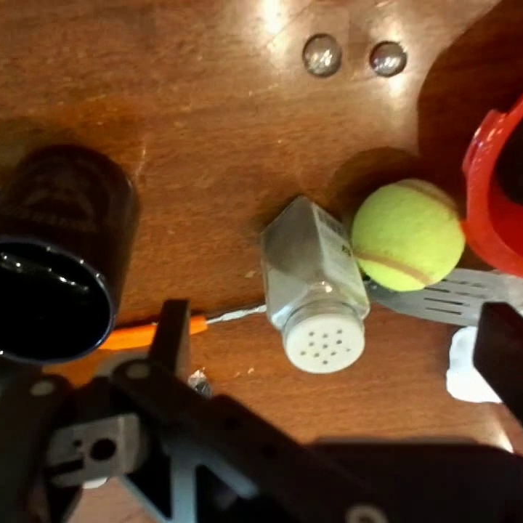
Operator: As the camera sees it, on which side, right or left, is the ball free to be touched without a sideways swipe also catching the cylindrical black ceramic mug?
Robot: right
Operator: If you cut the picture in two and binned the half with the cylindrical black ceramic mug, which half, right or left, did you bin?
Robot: left
